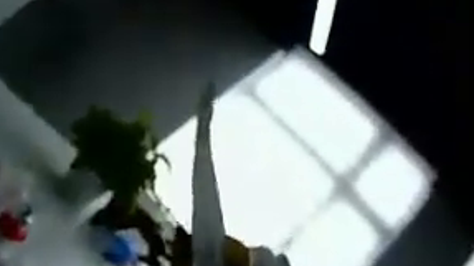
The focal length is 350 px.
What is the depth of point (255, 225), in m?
2.347
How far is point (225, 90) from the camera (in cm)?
277.1
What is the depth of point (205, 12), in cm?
303.5
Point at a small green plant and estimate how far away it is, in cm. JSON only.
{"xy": [116, 149], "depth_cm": 111.3}
